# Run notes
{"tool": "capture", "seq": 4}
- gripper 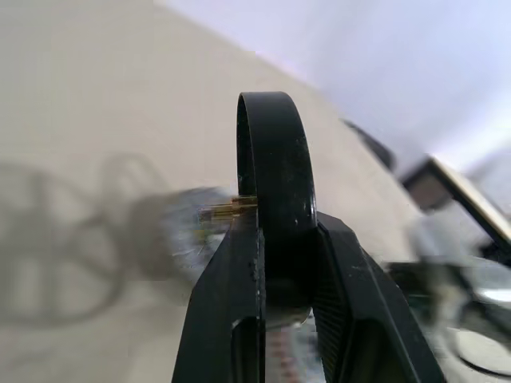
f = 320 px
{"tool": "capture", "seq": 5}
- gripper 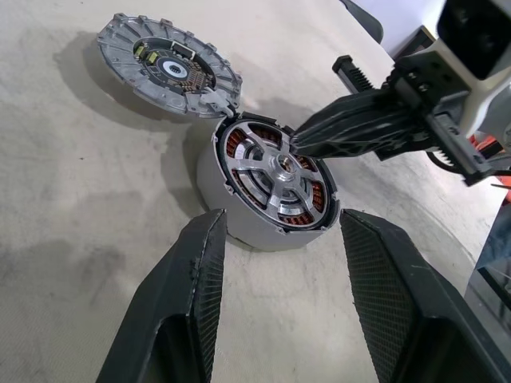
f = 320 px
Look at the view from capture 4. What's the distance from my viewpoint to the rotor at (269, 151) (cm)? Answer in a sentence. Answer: It's about 8.7 cm away.
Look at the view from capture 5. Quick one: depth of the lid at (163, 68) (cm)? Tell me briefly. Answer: Around 17.7 cm.
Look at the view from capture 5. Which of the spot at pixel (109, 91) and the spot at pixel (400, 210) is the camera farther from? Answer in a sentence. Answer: The spot at pixel (400, 210) is more distant.
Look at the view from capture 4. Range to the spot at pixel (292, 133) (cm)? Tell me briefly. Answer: Roughly 9.2 cm.
